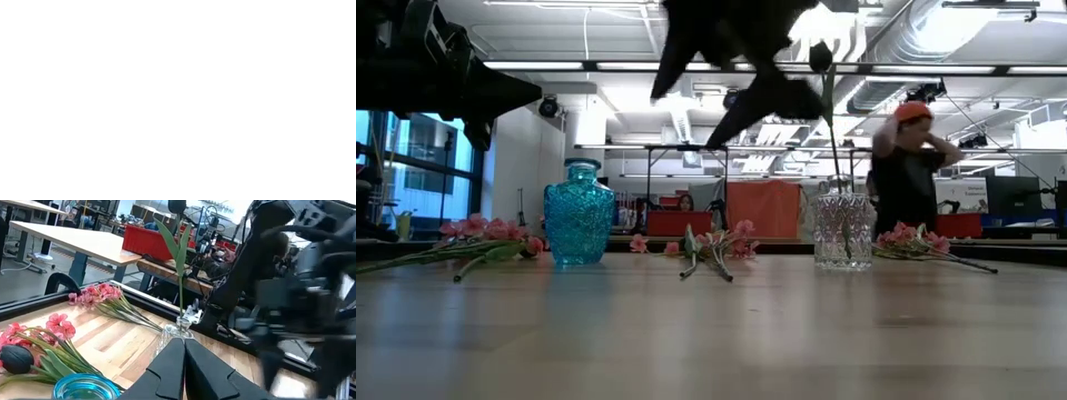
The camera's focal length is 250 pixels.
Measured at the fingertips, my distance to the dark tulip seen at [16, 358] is 0.316 meters.
